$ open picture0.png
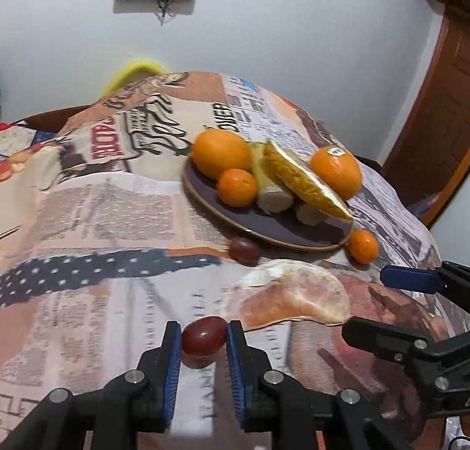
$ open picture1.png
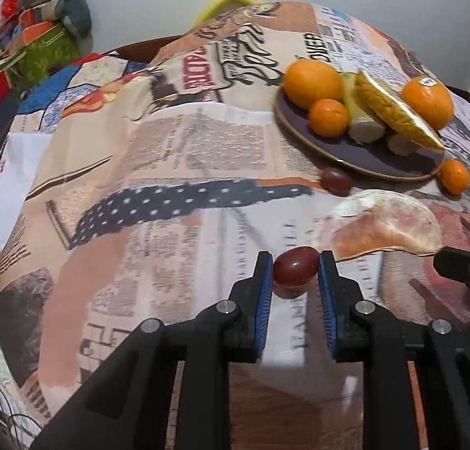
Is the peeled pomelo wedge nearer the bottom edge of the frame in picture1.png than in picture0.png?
no
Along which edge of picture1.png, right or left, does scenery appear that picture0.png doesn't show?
left
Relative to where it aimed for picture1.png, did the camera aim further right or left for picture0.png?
right
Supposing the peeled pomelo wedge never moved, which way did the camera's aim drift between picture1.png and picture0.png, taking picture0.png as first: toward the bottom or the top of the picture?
the bottom
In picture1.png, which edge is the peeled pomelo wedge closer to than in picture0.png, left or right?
right
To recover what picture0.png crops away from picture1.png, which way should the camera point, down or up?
down
